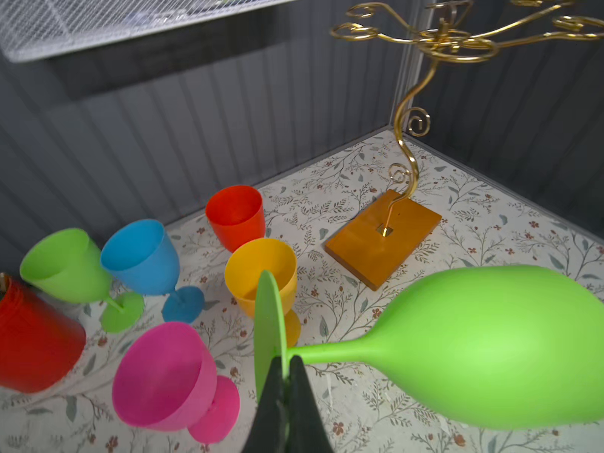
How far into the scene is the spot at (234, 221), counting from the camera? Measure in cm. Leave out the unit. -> 42.2
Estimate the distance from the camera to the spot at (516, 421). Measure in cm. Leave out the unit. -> 9.5
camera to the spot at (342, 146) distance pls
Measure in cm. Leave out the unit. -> 75.8
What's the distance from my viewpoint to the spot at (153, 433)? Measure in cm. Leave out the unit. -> 33.0
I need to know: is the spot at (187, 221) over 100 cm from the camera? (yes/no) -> No
